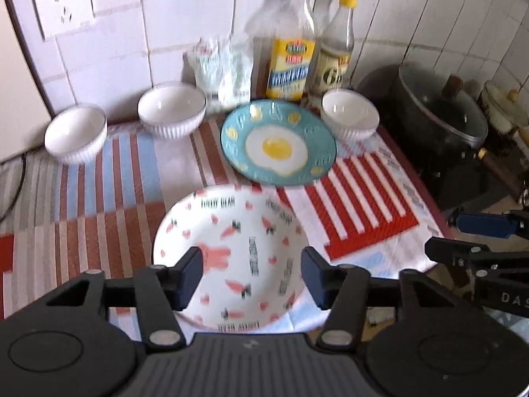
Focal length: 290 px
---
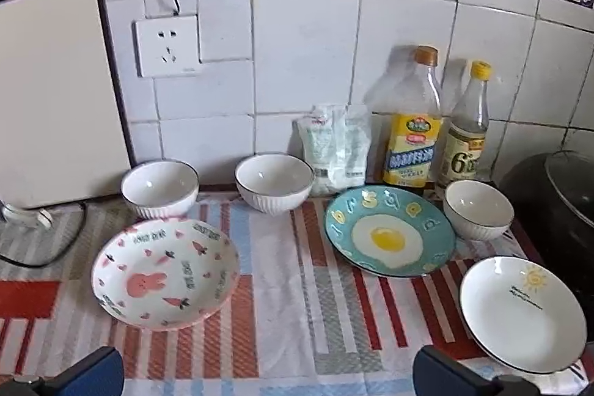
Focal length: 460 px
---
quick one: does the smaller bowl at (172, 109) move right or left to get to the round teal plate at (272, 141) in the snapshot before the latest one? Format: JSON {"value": "right"}
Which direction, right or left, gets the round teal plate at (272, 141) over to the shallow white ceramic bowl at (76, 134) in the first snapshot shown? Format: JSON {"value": "left"}
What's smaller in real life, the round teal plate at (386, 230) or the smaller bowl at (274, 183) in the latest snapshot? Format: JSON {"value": "smaller bowl"}
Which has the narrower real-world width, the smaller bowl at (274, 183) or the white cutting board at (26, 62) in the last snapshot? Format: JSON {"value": "smaller bowl"}
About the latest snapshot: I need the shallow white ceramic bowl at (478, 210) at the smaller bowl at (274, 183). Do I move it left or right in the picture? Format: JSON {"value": "left"}
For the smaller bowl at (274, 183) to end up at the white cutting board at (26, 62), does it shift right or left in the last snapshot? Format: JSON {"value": "left"}
